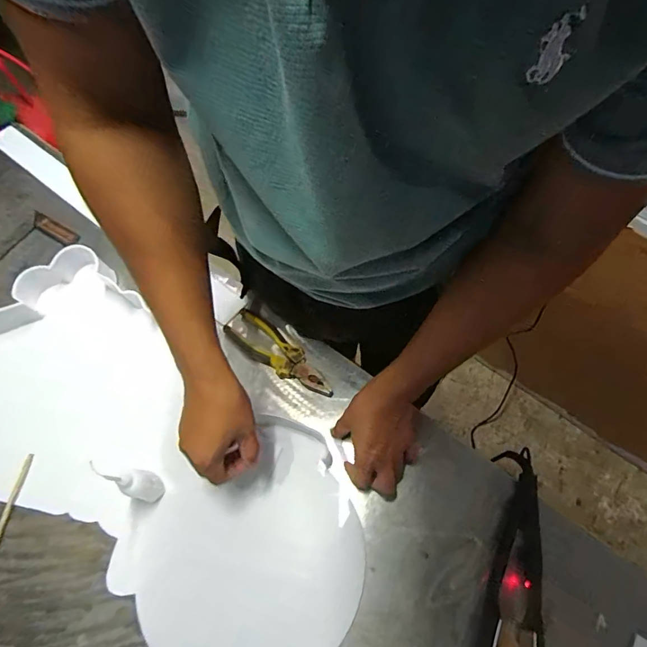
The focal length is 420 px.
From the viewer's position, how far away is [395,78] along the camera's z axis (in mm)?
228

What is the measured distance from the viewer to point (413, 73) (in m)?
0.224

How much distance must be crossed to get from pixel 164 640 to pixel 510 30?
0.656 metres

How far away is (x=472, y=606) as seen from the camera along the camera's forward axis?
0.477m

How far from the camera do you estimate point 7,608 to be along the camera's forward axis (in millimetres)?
534

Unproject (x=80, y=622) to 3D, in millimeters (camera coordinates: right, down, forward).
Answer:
(-291, 363, 522)

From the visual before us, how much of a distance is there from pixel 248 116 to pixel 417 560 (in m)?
0.516

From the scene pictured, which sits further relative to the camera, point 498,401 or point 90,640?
point 498,401

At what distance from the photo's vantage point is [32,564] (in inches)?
21.80

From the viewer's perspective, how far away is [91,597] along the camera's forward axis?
0.533 meters

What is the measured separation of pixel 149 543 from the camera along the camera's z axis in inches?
21.44

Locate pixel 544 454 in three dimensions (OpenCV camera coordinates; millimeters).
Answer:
(700, 415, 1262)

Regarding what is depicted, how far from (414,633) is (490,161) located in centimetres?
51.5

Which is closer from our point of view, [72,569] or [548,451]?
[72,569]

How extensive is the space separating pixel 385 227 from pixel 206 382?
9.46 inches

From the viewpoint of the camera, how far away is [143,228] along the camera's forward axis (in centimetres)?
38.0

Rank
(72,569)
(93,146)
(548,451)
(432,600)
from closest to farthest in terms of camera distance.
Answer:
(93,146) → (432,600) → (72,569) → (548,451)

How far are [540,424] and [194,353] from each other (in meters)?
1.249

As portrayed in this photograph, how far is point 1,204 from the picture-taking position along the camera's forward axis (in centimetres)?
84.9

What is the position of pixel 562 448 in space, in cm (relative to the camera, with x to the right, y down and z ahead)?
(76.0, 39.8, 126.7)

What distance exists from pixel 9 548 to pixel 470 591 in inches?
22.92

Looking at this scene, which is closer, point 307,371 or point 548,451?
point 307,371

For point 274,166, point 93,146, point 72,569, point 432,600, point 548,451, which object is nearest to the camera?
point 274,166
